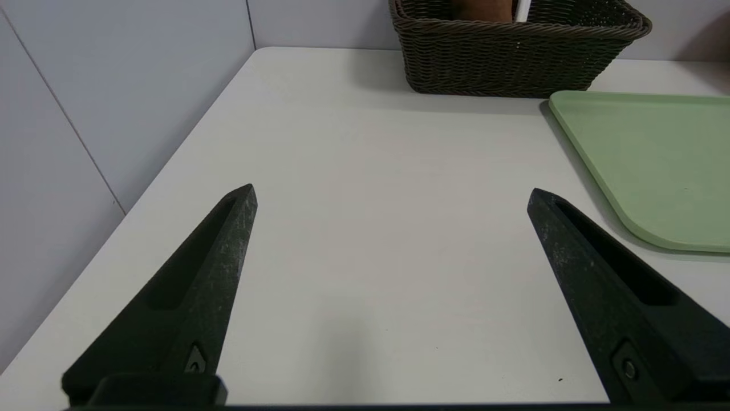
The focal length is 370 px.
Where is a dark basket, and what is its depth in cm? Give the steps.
Pixel: (531, 59)
Edge pixels: (402, 48), (623, 48)
Apparent size = 623 − 402 = 221 px
True size ≈ 24.9 cm
Depth = focal length × true size / apparent size = 370 × 24.9 / 221 = 41.7 cm
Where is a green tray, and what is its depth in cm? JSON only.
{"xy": [650, 140], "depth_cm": 40.3}
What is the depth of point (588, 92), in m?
0.466
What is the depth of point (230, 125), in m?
0.430
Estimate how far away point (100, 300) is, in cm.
25.4
